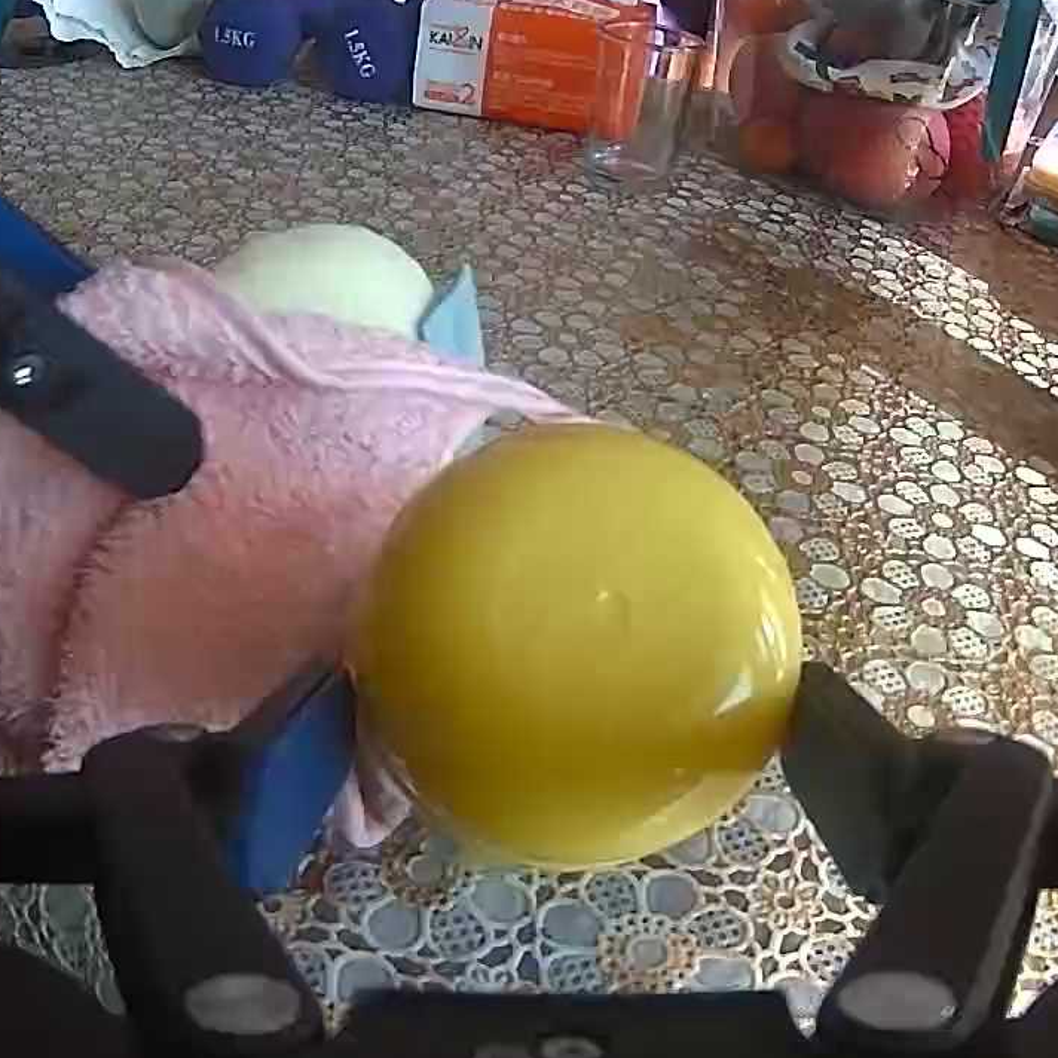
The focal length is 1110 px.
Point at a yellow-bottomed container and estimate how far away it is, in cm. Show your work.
Position in the image: (583, 641)
Edge pixels: (398, 773), (762, 520)
Size in the image = sqrt((762 - 398)^2 + (773 - 520)^2) = 443 px
Actual size ≈ 5.3 cm
Distance from the camera = focal length * actual size / size in the image = 1110 * 5.3 / 443 = 13.3 cm
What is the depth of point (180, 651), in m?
0.175
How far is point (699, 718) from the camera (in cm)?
12.2
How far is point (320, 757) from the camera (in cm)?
11.9
